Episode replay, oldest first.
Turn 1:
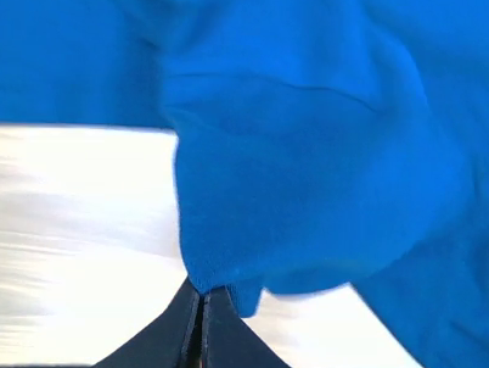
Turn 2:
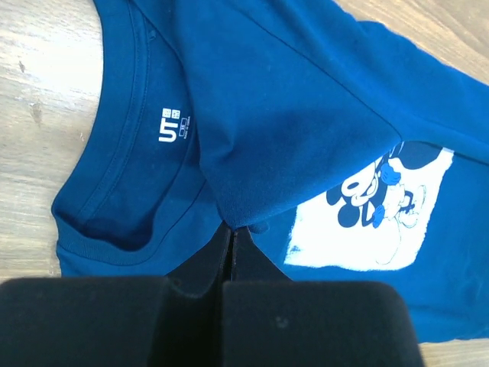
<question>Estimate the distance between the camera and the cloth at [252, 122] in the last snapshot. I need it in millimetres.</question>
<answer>Around 207 millimetres.</answer>
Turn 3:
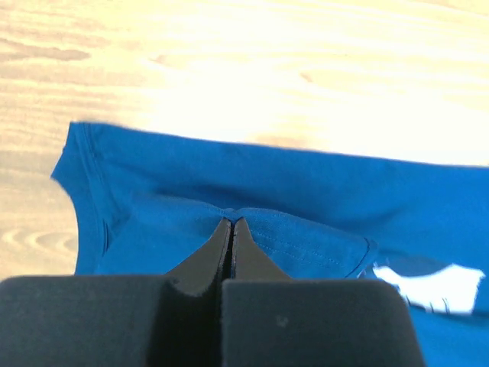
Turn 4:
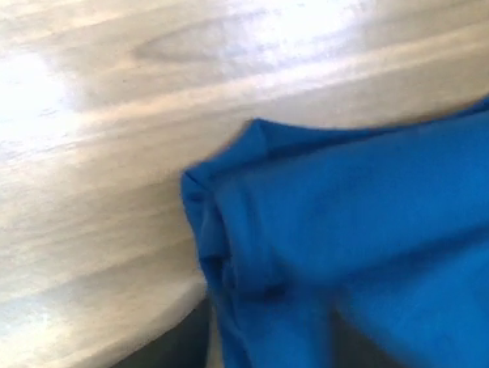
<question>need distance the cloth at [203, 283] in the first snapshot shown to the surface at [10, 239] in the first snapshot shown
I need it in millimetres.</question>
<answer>Best guess: 245 millimetres.</answer>
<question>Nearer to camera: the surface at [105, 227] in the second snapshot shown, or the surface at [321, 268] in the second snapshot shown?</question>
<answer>The surface at [105, 227] in the second snapshot shown.</answer>
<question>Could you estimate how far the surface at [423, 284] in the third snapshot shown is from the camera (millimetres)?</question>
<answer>Somewhere near 256 millimetres.</answer>
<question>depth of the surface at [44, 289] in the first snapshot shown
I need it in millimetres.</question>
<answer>325 millimetres or so.</answer>
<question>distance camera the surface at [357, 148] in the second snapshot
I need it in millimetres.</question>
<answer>I'd estimate 226 millimetres.</answer>
